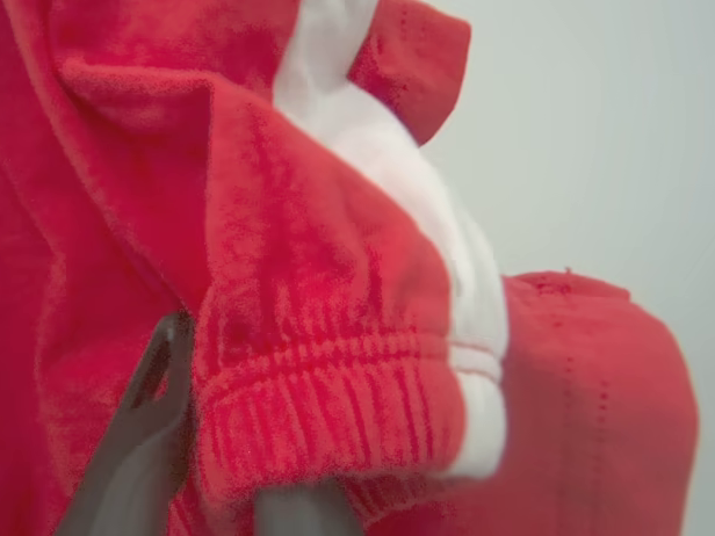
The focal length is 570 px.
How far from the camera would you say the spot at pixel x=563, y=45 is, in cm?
Around 46.9 cm.
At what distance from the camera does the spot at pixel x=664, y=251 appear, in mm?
Around 482 mm.
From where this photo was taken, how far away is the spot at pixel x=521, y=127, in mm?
Around 506 mm.
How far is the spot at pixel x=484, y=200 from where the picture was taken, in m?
Around 0.545 m.
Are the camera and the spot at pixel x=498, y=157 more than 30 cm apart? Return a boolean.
True
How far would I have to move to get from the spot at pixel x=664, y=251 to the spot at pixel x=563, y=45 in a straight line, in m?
Around 0.170 m.
